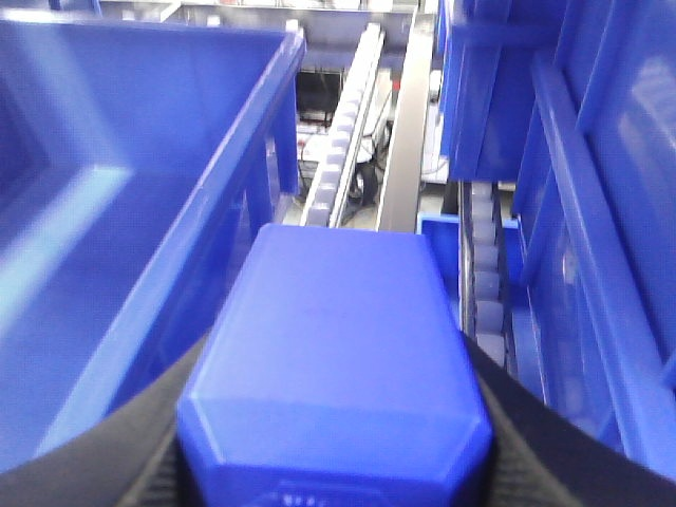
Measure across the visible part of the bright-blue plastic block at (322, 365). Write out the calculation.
Actual size ≈ 4.4 cm
Opposite edges: (195, 365), (470, 365)
Apparent size = 470 - 195 = 275 px
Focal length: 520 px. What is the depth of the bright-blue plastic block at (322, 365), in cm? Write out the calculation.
Depth = focal length * actual size / apparent size = 520 * 4.4 / 275 = 8.3 cm
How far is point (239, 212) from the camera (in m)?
0.387
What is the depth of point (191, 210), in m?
0.291
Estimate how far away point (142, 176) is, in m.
0.599
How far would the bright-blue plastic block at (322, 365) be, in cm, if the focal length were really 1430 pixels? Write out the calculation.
Depth = focal length * actual size / apparent size = 1430 * 4.4 / 275 = 22.9 cm
